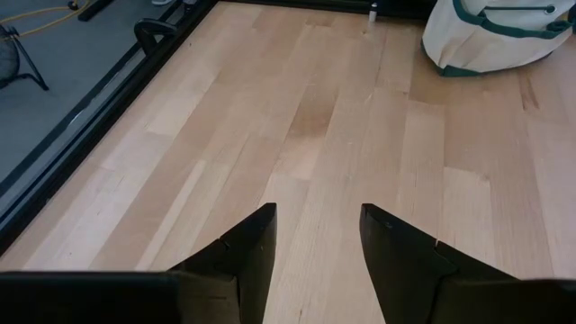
wrist camera vertical offset from the tool axis to the bag at pixel x=487, y=36
I need it in millimetres.
83 up
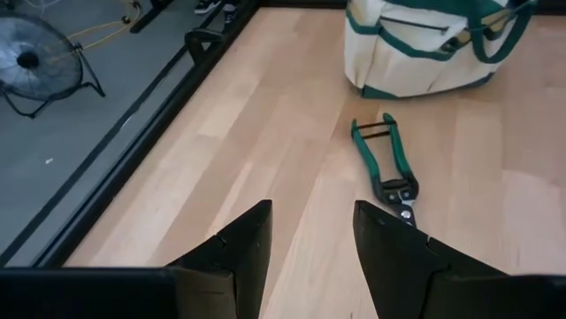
wrist camera vertical offset from the tool axis to the green handle strap at pixel x=478, y=39
I need it in millimetres.
74 up
